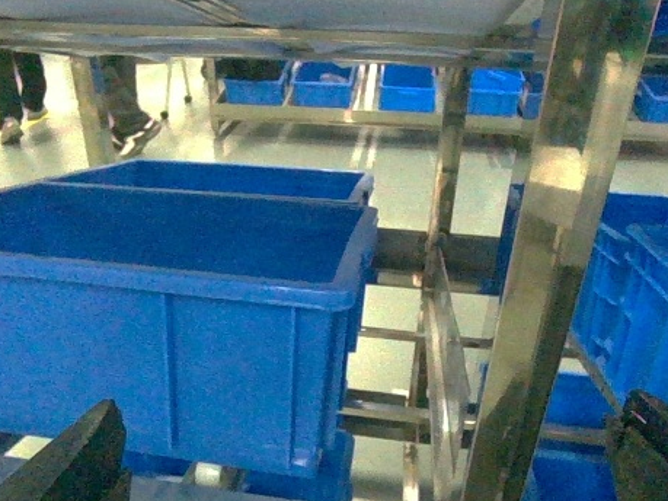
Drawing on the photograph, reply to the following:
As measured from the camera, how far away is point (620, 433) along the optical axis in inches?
3.84

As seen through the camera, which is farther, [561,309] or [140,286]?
[140,286]

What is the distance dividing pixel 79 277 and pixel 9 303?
0.08 meters

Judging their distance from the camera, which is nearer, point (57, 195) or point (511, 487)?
point (511, 487)

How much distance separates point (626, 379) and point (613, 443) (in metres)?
0.55

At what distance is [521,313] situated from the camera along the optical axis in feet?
1.05

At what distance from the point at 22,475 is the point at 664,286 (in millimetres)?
568

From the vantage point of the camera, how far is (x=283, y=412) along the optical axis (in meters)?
0.45

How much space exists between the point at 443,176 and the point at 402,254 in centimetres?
16.7

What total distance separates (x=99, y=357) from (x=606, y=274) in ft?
1.77

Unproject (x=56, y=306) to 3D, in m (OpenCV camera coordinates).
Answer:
(-0.217, 0.044, 0.451)

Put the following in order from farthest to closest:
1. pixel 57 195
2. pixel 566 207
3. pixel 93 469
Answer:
pixel 57 195 > pixel 566 207 > pixel 93 469

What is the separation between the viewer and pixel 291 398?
447mm

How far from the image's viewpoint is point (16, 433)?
1.669 ft

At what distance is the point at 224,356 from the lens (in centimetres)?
44.5

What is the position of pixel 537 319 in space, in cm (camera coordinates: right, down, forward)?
(11.0, 3.8, 32.0)

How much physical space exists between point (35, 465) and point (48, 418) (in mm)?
472

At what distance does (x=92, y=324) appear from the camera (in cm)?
45.0

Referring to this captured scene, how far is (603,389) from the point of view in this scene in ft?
2.14

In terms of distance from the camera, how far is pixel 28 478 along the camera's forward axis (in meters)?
0.08

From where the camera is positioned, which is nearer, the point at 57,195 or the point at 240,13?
the point at 240,13

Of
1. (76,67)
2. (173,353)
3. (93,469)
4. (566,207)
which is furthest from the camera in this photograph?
(76,67)

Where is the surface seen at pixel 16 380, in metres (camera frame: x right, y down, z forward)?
(-0.267, 0.110, 0.482)
